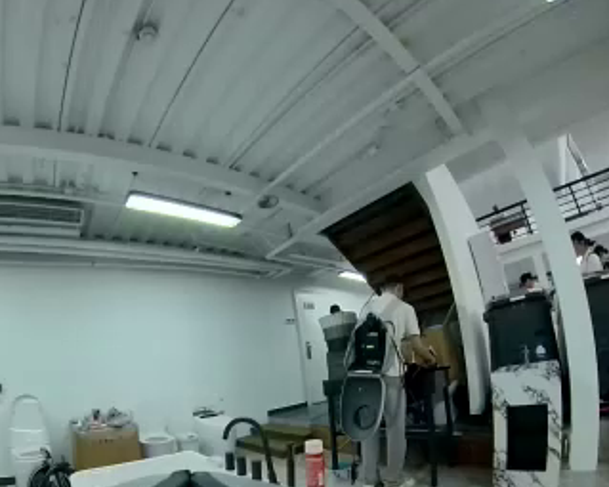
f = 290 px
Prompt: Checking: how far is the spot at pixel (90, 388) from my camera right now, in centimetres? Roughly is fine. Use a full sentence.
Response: The spot at pixel (90, 388) appears at a camera distance of 264 cm.

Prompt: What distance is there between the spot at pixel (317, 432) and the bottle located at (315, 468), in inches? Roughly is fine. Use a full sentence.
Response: The vector from the spot at pixel (317, 432) to the bottle located at (315, 468) has a length of 122 in.

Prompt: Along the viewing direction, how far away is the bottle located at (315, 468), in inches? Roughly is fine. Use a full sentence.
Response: Along the camera's viewing axis, the bottle located at (315, 468) is 38 in out.

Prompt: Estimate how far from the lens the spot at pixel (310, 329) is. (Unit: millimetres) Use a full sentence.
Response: The distance between the lens and the spot at pixel (310, 329) is 6225 mm.

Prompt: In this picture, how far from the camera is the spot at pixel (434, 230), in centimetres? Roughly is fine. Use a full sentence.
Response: The spot at pixel (434, 230) is at a depth of 462 cm.

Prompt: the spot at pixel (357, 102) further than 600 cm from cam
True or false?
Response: False.

